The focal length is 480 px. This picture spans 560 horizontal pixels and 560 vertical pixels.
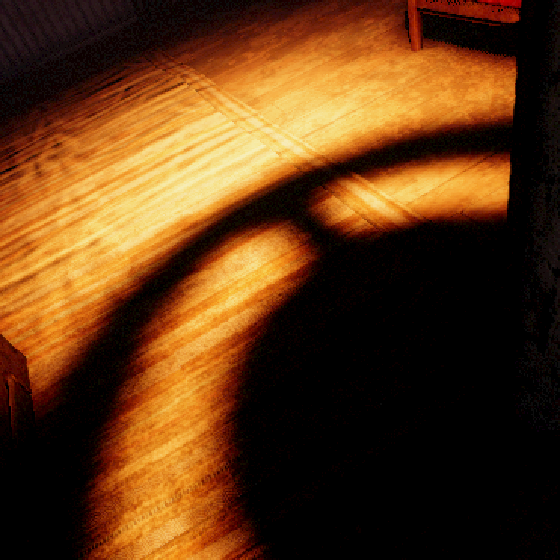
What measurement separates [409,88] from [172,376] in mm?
2492

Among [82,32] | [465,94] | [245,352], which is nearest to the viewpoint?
[245,352]

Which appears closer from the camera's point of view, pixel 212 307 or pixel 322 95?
pixel 212 307

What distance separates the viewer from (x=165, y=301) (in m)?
2.34

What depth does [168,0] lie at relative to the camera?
5.98 meters

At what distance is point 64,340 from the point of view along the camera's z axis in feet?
7.66

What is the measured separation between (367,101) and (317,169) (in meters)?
0.82

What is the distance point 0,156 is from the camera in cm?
440

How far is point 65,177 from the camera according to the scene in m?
3.66

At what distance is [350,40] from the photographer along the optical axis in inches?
164

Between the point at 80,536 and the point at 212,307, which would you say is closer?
the point at 80,536

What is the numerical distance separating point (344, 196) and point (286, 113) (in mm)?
1259

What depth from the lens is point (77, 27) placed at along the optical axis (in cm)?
699

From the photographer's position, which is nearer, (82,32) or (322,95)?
(322,95)

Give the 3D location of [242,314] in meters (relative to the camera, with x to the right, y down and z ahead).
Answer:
(-0.17, 0.15, 2.15)

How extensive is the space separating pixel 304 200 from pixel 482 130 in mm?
1066

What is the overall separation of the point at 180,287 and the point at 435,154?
5.09 feet

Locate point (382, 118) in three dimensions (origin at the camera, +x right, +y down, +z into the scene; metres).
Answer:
(0.65, -1.03, 3.09)

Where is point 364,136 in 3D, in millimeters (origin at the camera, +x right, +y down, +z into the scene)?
(517, -886, 2994)

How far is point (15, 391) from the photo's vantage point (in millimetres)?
2003

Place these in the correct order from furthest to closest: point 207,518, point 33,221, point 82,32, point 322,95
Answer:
point 82,32 → point 322,95 → point 33,221 → point 207,518

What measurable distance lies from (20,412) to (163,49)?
4.84m

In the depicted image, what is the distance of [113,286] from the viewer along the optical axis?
2529 mm
